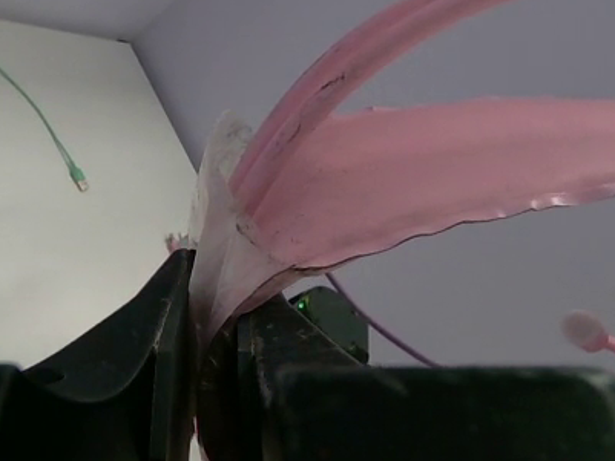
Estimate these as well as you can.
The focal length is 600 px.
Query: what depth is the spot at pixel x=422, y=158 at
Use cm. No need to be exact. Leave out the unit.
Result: 12
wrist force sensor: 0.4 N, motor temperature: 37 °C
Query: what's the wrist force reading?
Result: 0.4 N
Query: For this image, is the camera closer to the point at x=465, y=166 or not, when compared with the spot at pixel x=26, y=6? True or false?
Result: true
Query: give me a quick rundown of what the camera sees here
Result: A dark gripper is up close at the bottom, with a shiny pink sheet-like object rising from it and stretching off to the right. A pale surface with a green cable on it is at the left, and a plain grey background fills much of the rest. A small dark device with a green light is partly visible behind the gripper.
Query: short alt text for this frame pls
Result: Close-up of a dark gripper with a pink sheet-like object, in front of a pale surface and a plain grey background.
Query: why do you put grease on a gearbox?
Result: Grease reduces friction and wear between the gear teeth.
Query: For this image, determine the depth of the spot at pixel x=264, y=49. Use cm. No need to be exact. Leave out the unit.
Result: 94
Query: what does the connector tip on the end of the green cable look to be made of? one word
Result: Metal
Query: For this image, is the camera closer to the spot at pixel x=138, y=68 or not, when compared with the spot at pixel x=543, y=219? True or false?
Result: false
